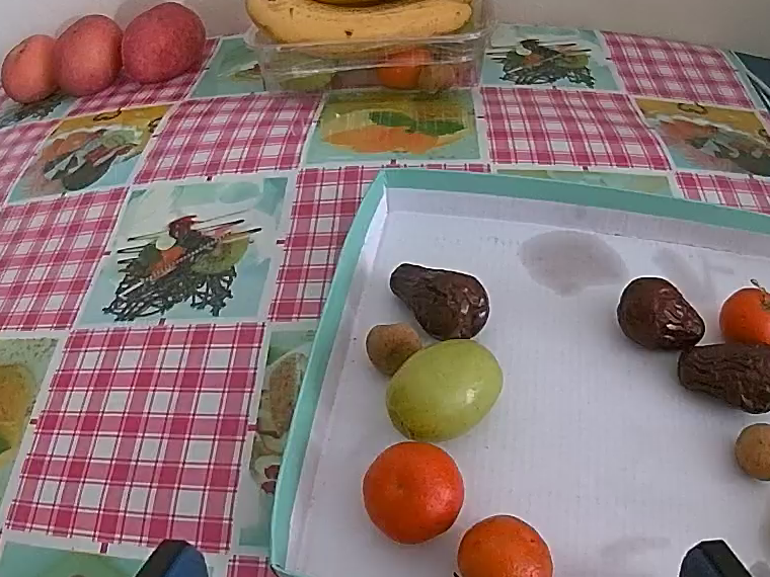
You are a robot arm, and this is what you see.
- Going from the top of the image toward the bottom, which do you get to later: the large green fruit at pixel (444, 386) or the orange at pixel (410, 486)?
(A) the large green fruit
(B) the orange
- B
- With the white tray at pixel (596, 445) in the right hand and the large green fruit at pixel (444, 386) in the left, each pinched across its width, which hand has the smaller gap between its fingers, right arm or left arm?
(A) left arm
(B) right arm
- A
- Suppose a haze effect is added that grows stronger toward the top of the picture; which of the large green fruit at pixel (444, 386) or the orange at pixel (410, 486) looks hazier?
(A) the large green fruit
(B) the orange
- A
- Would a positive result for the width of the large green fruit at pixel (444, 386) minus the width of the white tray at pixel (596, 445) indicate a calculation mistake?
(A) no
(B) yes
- B
